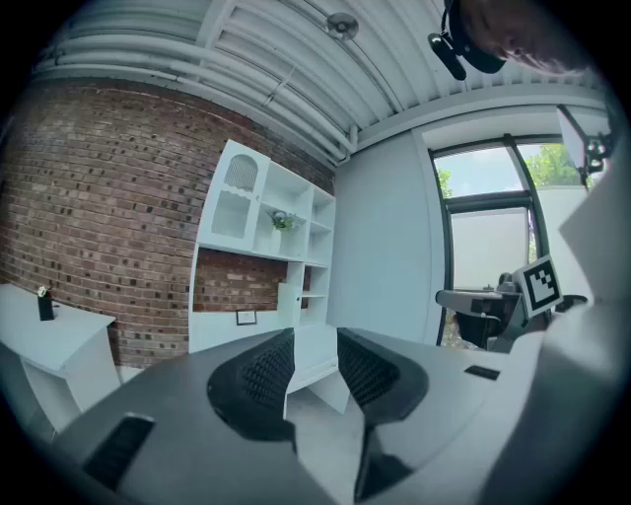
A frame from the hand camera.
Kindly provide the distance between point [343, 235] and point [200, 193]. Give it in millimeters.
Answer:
It comes to 1442 mm.
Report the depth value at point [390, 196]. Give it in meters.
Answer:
1.340 m from the camera.
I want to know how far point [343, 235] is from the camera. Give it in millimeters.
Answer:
1699 mm.
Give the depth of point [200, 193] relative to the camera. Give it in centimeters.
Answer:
91.0 cm.
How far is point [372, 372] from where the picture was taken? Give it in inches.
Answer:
Depth: 2.6 in.
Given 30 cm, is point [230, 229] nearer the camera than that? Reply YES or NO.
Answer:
NO
